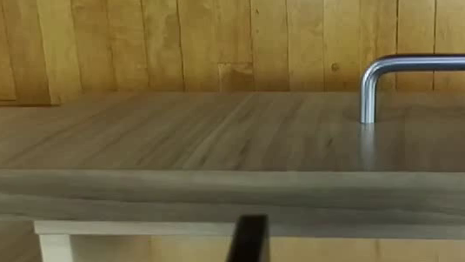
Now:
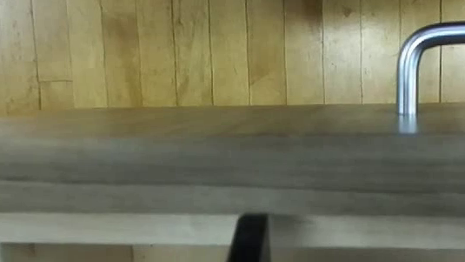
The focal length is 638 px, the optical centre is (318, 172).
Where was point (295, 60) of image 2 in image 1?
out of view
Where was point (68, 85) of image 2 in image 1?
out of view
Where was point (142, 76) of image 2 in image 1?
out of view
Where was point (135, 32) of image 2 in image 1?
out of view
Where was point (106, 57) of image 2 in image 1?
out of view
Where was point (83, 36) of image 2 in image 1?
out of view
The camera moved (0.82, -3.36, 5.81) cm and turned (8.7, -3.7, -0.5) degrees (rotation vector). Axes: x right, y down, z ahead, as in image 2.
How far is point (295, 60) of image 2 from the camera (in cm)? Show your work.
In image 1: out of view, so can't triangulate
Estimated depth ≈ 95.6 cm
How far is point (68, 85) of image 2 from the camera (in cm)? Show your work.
In image 1: out of view, so can't triangulate
Estimated depth ≈ 100.7 cm
